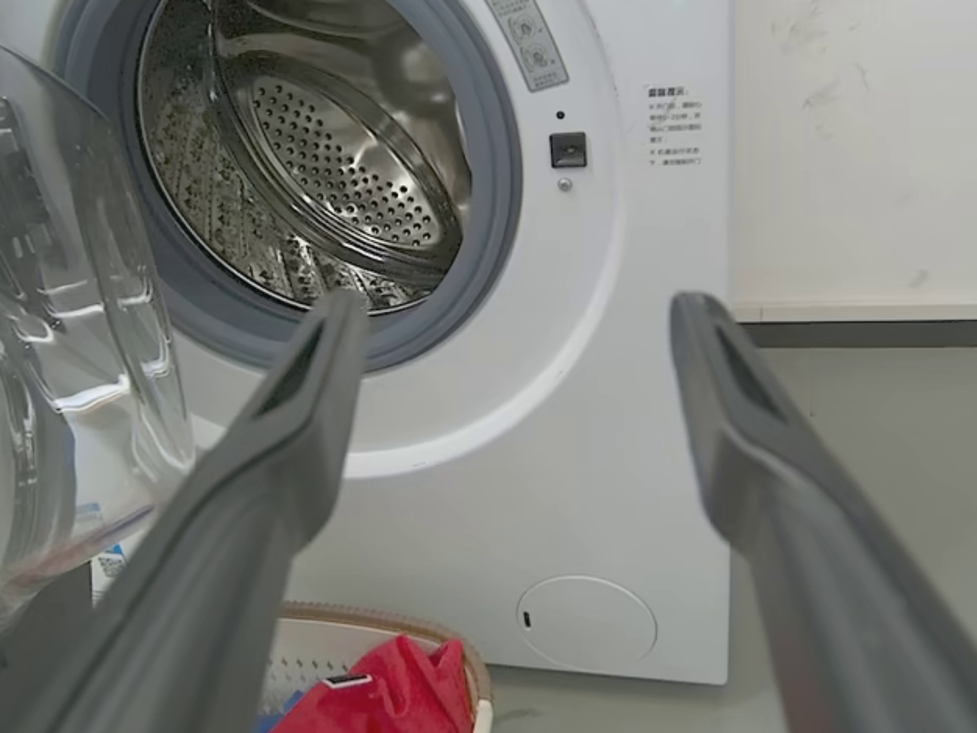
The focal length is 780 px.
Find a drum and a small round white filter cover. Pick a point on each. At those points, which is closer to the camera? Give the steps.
Drum: pixel (309, 139), depth ≈ 91.7 cm
Small round white filter cover: pixel (586, 621), depth ≈ 63.6 cm
Compare the depths: 63.6 < 91.7
Closer to the camera: small round white filter cover
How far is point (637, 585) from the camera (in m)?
0.607
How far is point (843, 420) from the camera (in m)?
0.986
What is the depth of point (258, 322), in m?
0.620
